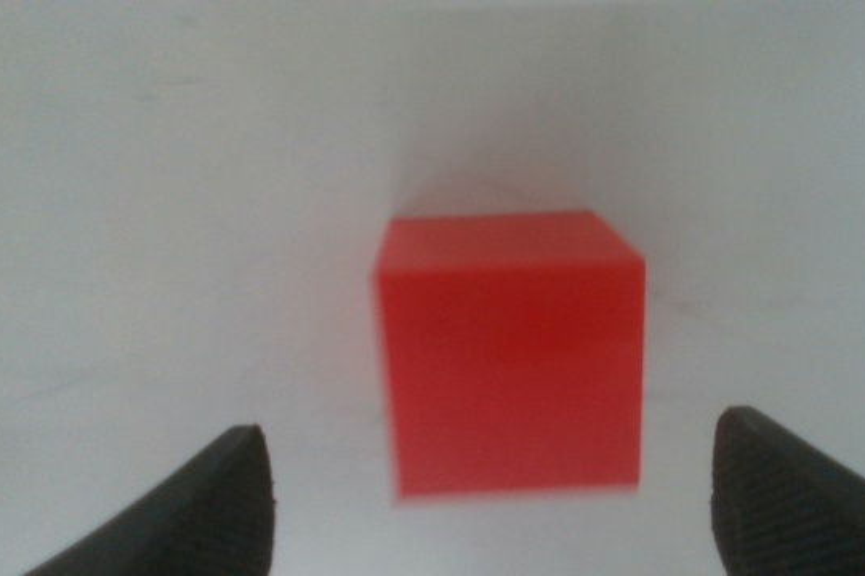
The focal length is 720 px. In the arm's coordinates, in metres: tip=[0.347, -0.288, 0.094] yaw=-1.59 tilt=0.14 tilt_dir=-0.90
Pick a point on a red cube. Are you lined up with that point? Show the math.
Red cube: pixel (511, 290)
Spot straight below the gripper: (486, 420)
Offset right in the picture ~ 0.005 m
Offset up in the picture ~ 0.026 m
Picture right, in the arm's axes = (cos(yaw), sin(yaw)) = (cos(-1.59), sin(-1.59)) = (-0.019, -1.000)
Picture up, in the arm's axes = (-sin(yaw), cos(yaw)) = (1.000, -0.019)
Move = offset right * picture right + offset up * picture up = 0.005 * (-0.019, -1.000) + 0.026 * (1.000, -0.019) = (0.026, -0.005) m
Goal = tip + move = (0.347, -0.288) + (0.026, -0.005) = (0.373, -0.293) m
Length of the move = sqrt(0.026**2 + (-0.005)**2) = 0.026 m
Lined up (within 0.02 m)? 0.026 >= 0.02, so no
